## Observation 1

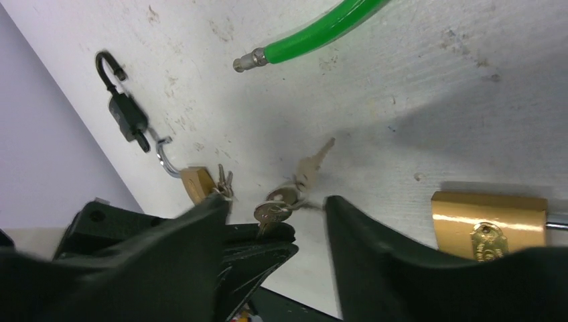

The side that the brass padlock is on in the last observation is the left.
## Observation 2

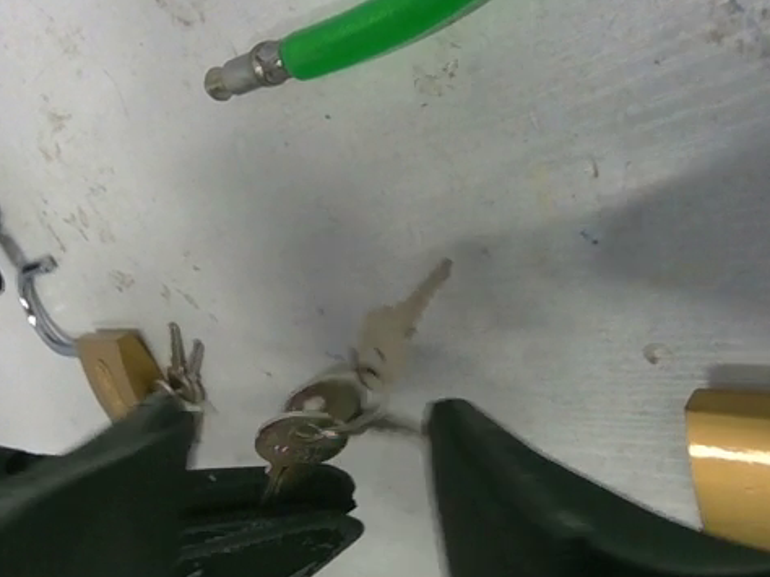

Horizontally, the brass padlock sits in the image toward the left.
